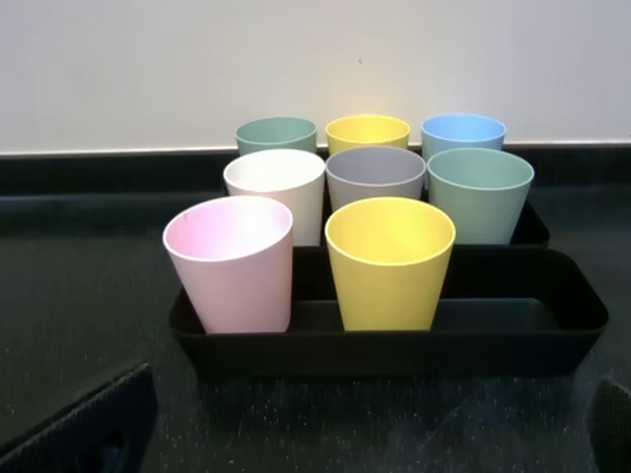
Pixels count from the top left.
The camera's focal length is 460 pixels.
If I'm facing the camera, should I look to my left or right of the yellow cup @ 391,233 to find the pink cup @ 227,235?
=> right
In this photo, which edge of the pale green cup @ 482,177 faces toward the pink cup @ 227,235: left or right?
=> left
